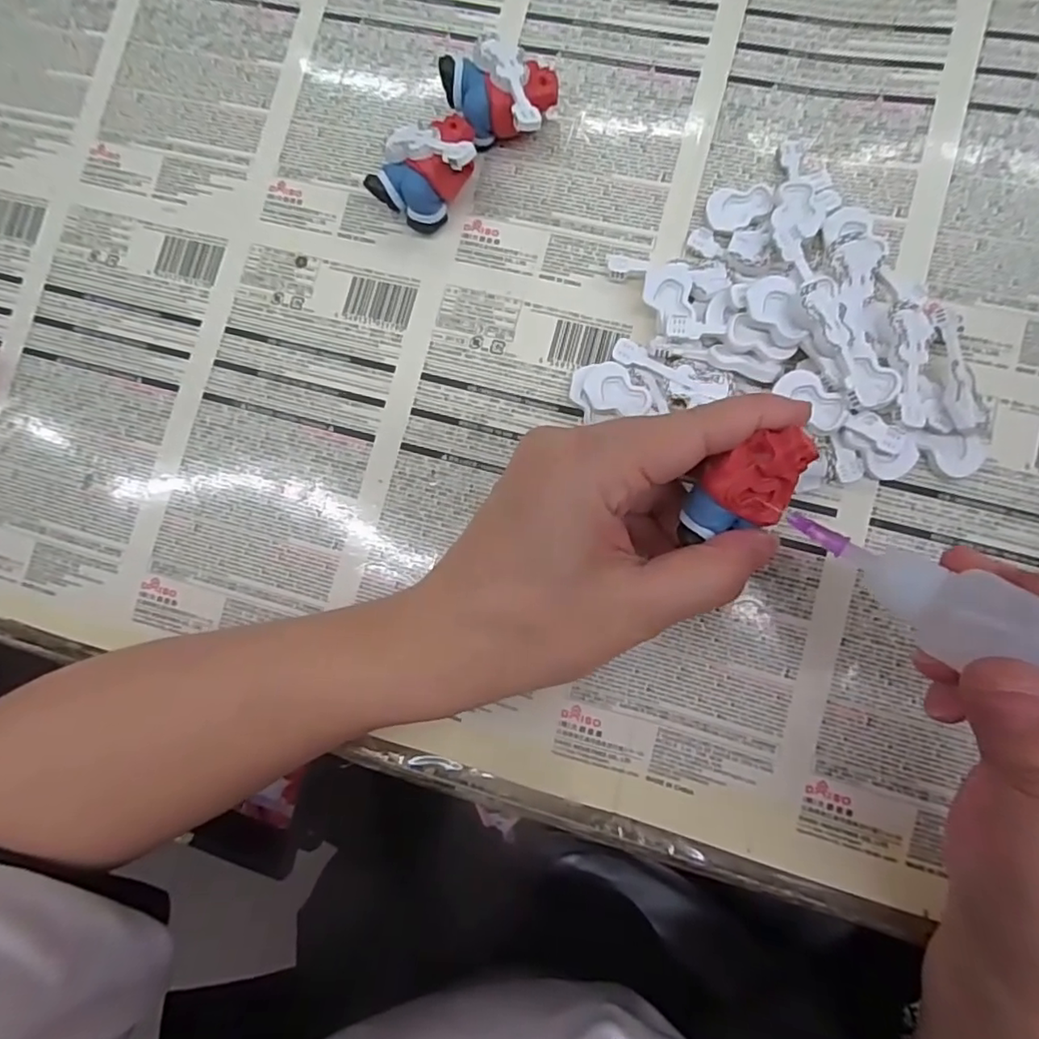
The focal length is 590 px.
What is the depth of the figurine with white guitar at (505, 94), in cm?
25.2
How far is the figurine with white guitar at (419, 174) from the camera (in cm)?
25.3
